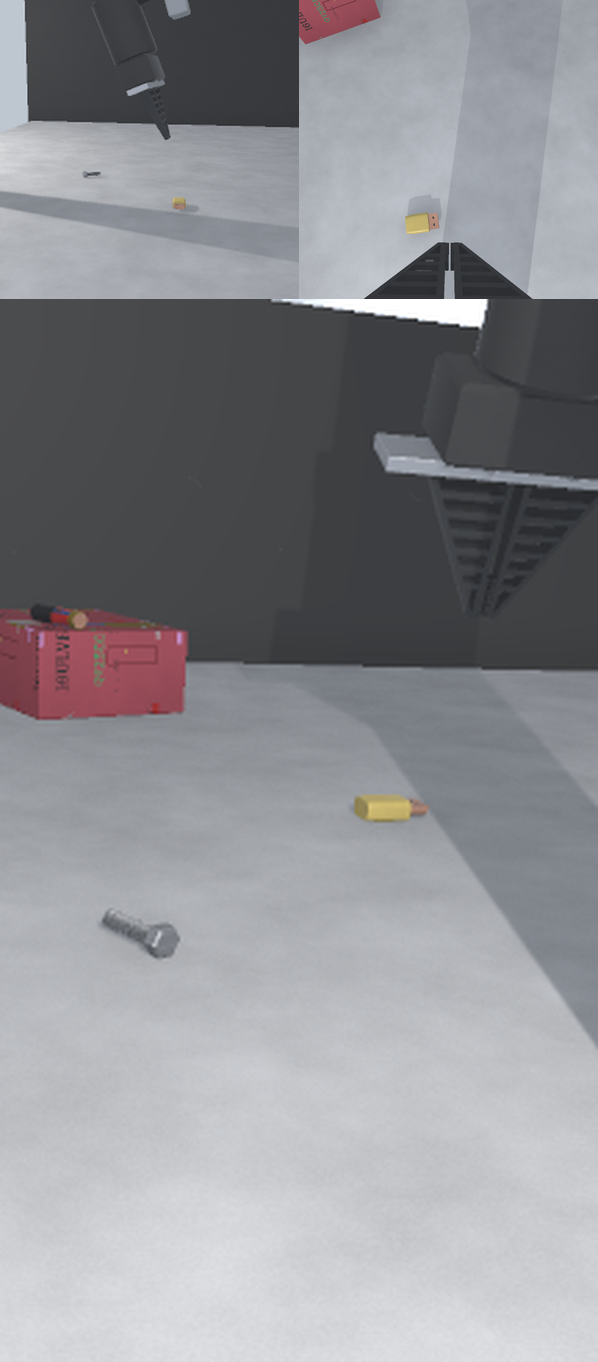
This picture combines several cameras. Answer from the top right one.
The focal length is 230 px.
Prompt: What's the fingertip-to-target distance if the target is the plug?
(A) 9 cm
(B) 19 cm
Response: A

